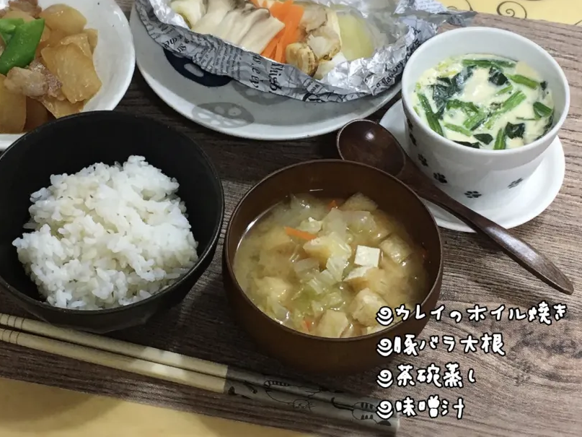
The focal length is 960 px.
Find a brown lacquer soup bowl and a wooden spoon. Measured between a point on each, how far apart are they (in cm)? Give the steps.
Brown lacquer soup bowl: at (330, 185), depth ~ 48.4 cm
Wooden spoon: at (406, 171), depth ~ 50.9 cm
Offset in the image plane ~ 4.3 cm
Depth offset = 50.9 - 48.4 = 2.5 cm
Total distance = sqrt(offset in the image plane**2 + depth offset**2) = sqrt(4.3**2 + 2.5**2) = 5.0 cm
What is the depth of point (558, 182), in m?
0.508
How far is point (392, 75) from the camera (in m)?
0.538
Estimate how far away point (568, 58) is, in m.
0.577
